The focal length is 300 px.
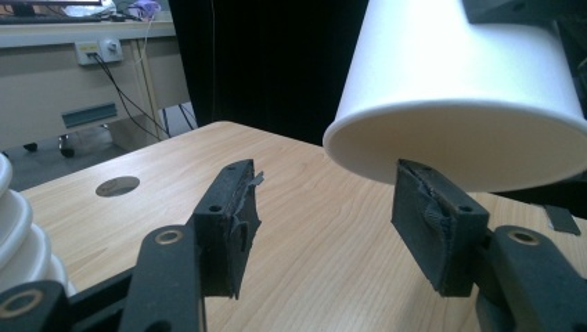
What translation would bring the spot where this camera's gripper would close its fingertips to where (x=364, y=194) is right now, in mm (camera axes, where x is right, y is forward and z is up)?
(75, 244, -26)

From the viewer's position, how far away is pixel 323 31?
3.884ft

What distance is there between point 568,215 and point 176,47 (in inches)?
64.22

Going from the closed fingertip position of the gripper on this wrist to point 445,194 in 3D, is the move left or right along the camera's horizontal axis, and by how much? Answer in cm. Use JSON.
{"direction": "right", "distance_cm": 2.9}

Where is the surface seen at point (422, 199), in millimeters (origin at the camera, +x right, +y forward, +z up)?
(36, 84, -9)

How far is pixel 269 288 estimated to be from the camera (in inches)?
9.38

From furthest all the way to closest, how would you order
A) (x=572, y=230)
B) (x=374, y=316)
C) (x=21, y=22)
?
1. (x=21, y=22)
2. (x=572, y=230)
3. (x=374, y=316)

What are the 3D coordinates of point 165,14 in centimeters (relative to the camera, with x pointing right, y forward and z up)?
(-68.0, 157.9, 80.4)

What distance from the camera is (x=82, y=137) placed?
2023 millimetres

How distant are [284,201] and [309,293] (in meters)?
0.13

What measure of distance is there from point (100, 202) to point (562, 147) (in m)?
0.40

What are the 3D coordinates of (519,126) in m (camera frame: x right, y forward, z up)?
(0.072, 0.095, 0.013)

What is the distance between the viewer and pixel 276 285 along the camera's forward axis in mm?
241

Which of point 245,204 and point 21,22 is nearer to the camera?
point 245,204

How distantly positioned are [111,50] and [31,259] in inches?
57.89

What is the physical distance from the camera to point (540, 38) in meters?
0.09

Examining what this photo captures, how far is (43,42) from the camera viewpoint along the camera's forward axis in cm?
110.4

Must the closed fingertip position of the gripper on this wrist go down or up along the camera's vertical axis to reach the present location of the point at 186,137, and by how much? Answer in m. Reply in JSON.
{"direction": "up", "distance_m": 0.057}

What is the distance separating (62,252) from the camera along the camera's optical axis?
0.28 meters

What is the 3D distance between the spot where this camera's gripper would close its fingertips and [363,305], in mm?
153

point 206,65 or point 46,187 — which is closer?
point 46,187

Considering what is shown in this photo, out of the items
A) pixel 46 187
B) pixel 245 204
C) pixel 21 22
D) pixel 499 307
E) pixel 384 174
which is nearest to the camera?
pixel 499 307

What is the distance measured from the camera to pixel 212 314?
0.22 meters

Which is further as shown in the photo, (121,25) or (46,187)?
(121,25)

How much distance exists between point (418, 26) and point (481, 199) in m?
0.32

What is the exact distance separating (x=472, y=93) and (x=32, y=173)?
6.877 ft

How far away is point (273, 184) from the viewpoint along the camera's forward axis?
378 mm
